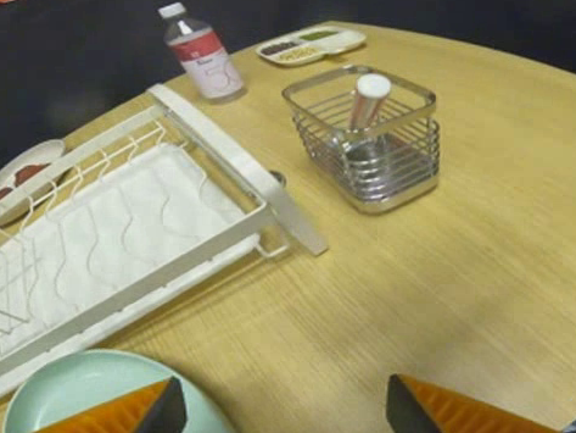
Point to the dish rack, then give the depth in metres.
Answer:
[90,248], 0.359 metres

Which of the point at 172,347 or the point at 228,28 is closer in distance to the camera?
the point at 172,347

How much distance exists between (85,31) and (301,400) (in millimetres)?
718

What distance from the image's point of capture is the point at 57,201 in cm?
45.1

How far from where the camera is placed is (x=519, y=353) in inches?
7.59

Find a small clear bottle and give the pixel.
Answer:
(202, 53)

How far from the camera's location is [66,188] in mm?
464

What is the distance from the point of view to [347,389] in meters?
0.20

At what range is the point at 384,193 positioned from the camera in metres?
0.29

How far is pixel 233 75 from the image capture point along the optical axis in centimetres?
49.3

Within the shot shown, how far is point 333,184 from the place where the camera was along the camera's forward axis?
34.0 cm

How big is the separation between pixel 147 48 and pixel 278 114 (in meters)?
0.37

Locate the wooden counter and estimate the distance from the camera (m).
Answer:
(516, 284), 0.229 m

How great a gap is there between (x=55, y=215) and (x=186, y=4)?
506mm

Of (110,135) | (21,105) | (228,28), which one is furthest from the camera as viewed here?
(228,28)

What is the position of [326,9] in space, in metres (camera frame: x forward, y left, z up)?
(0.751, -0.088, 0.515)

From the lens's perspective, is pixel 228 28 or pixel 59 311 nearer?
pixel 59 311

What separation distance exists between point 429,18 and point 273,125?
724mm

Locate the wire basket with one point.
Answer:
[364,144]

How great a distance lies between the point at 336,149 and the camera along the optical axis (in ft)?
0.91

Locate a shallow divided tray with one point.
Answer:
(309, 46)

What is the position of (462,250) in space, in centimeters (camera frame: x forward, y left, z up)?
(26.4, -12.4, -2.5)
